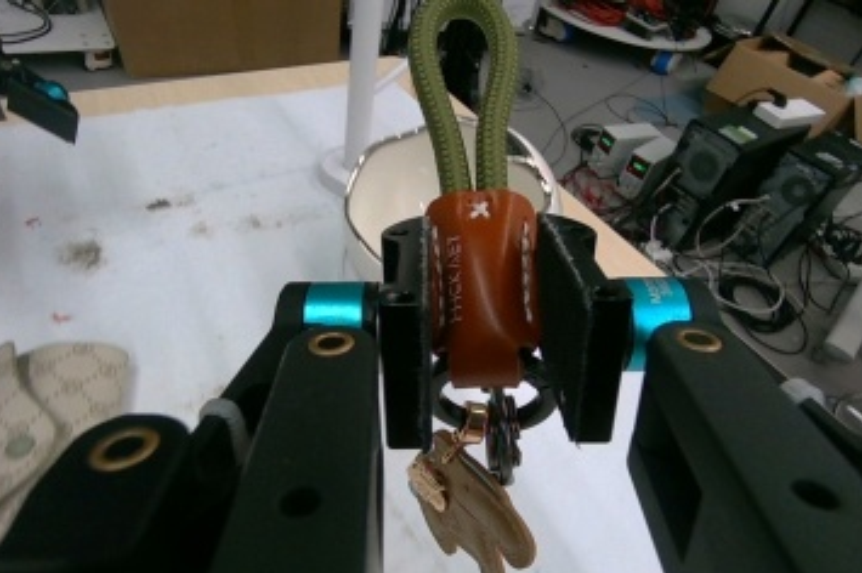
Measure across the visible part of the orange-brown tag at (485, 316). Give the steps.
True size ≈ 4.0 cm
Edge pixels: (481, 193), (488, 385)
Apparent size = √((488 − 481)² + (385 − 193)²) = 192 px
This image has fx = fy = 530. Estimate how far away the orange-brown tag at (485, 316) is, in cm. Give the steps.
Distance = focal length × true size ÷ apparent size = 530 × 4.0 ÷ 192 = 11.0 cm
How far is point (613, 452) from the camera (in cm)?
31.3
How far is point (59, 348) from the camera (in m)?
0.270
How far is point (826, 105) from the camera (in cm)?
203.3
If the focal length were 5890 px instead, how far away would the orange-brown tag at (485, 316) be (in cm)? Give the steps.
Distance = focal length × true size ÷ apparent size = 5890 × 4.0 ÷ 192 = 122.7 cm
